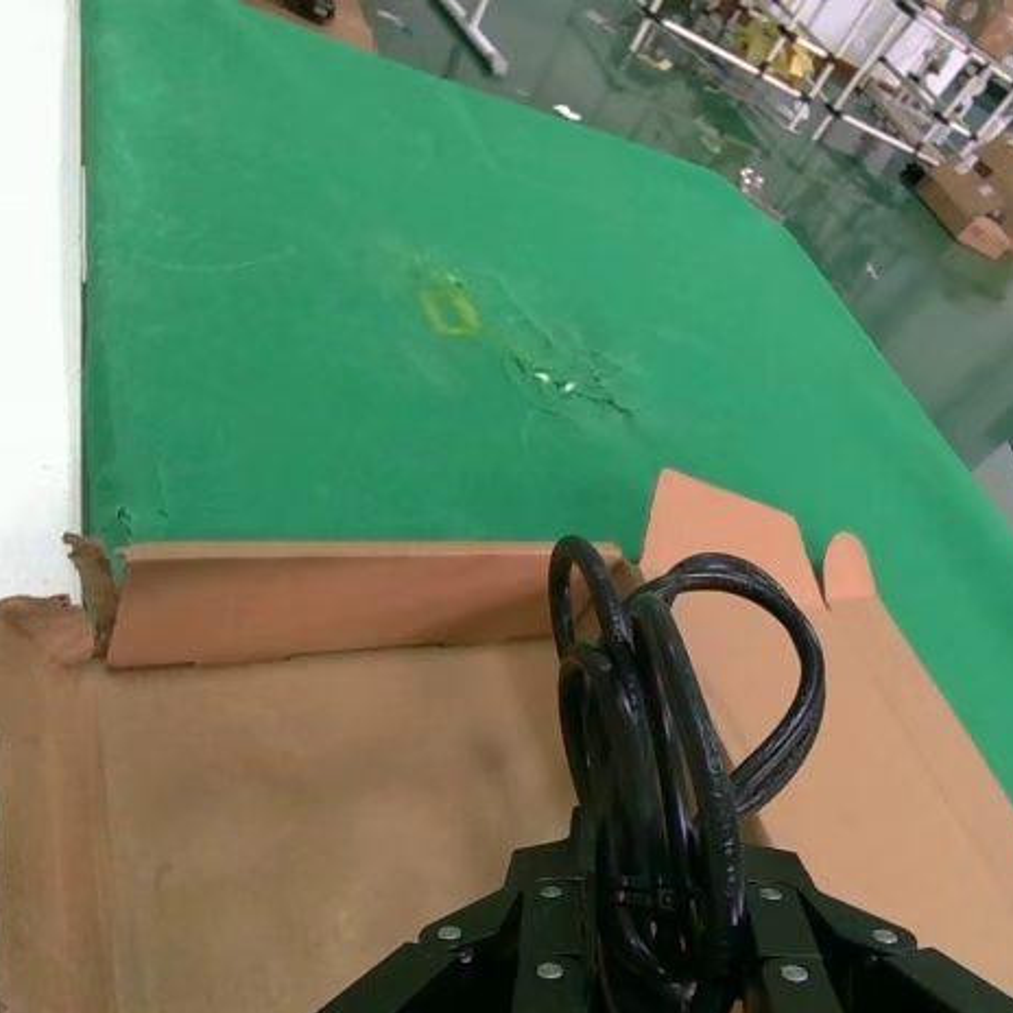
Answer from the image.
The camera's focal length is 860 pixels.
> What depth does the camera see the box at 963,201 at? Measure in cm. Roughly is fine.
Approx. 431 cm
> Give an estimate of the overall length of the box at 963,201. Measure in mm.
Approx. 554 mm
